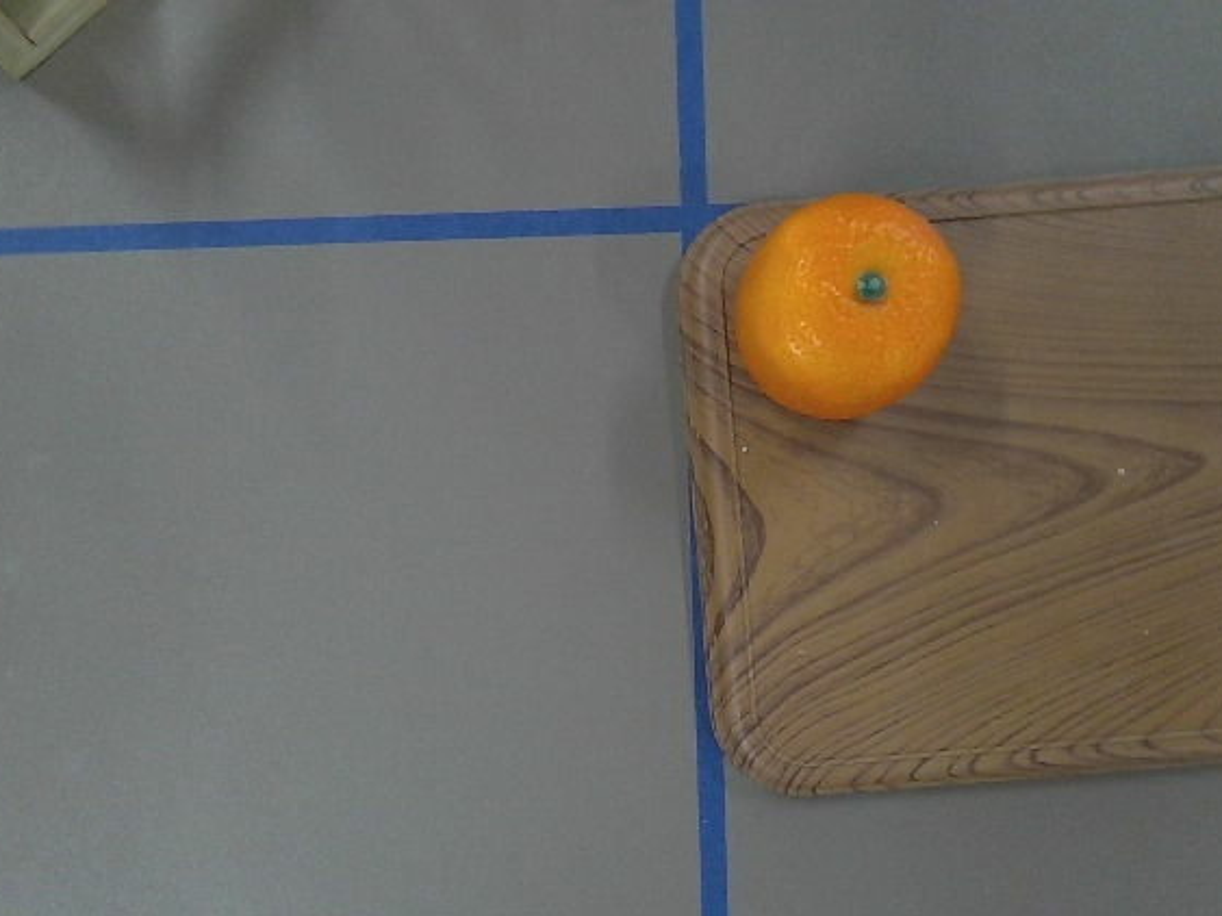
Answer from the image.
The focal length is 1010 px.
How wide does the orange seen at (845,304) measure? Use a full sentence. The breadth of the orange seen at (845,304) is about 74 millimetres.
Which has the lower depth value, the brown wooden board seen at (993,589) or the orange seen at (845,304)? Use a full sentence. Between the brown wooden board seen at (993,589) and the orange seen at (845,304), the one more in the foreground is the orange.
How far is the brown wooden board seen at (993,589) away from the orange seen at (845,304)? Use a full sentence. The distance of the brown wooden board seen at (993,589) from the orange seen at (845,304) is about 125 millimetres.
